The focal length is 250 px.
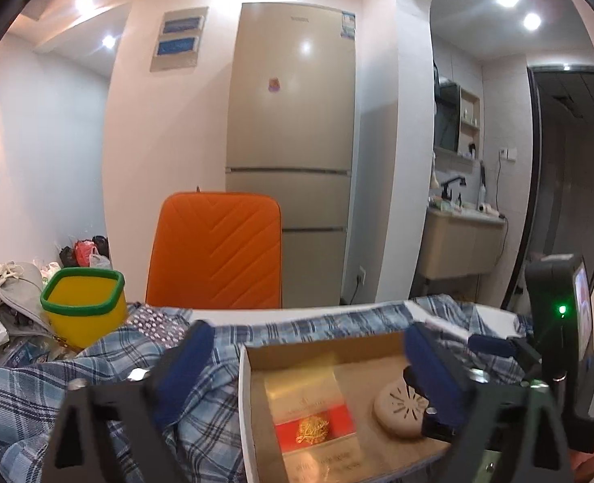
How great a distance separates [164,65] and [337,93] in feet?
3.748

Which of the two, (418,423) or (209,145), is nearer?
(418,423)

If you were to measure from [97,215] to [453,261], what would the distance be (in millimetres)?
3570

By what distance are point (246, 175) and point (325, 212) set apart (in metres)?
0.362

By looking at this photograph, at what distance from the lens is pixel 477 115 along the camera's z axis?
4.929ft

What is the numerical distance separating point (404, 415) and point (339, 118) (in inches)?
40.13

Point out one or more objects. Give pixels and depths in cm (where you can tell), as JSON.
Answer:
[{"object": "open cardboard box", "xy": [249, 429]}, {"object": "orange chair", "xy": [215, 250], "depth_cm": 58.2}, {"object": "blue plaid cloth", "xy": [60, 388]}, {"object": "round beige soft disc", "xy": [401, 408], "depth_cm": 20.1}, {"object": "red-and-gold cigarette carton", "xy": [312, 421]}]

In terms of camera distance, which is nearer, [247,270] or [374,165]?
[247,270]

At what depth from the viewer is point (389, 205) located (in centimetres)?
118.0

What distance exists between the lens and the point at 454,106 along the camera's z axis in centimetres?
142.1

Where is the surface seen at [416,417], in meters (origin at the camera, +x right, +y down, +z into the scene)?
(0.121, 0.179, 0.186)

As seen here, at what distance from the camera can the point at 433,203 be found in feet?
4.214

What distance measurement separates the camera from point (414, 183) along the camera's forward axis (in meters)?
1.156

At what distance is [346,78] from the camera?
0.889m

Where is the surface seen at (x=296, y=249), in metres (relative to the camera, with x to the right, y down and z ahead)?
(-0.002, 0.034, 1.070)

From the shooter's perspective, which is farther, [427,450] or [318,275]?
[318,275]

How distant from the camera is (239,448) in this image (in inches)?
6.79

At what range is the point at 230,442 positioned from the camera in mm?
179
